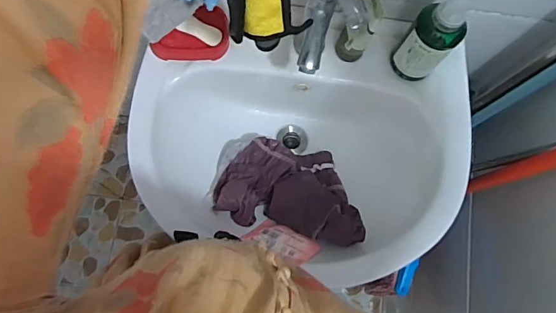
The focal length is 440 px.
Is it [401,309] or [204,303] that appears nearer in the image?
[204,303]

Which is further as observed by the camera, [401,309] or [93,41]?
[401,309]

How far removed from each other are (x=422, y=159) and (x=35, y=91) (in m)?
0.70

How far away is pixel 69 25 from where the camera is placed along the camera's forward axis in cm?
12.8

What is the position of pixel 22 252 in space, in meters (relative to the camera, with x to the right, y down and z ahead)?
(-0.084, 0.032, 0.141)

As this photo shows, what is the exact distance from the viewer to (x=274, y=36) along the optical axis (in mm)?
492

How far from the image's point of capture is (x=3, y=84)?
0.12 m

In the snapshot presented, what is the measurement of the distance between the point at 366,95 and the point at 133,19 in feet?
2.31

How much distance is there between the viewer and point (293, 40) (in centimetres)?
75.5

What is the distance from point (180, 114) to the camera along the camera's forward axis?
76.6 centimetres

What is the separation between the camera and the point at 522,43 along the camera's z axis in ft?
2.73

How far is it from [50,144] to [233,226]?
62.1 centimetres

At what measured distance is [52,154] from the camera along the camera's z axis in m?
0.14

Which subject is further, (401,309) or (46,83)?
(401,309)

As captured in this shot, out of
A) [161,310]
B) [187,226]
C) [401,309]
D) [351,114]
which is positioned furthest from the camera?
[401,309]

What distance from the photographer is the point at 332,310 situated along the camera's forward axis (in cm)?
35.0

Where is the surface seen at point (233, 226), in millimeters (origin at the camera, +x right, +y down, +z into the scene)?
(-77, 118, 745)

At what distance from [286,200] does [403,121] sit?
0.25 metres

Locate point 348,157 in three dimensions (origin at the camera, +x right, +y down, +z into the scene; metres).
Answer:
(0.134, 0.002, 0.852)

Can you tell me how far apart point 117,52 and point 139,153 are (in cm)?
57.6

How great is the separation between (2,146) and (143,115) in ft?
2.00

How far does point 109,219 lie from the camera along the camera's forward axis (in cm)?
151.0

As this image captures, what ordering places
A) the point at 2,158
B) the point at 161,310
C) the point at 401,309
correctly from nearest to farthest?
1. the point at 2,158
2. the point at 161,310
3. the point at 401,309
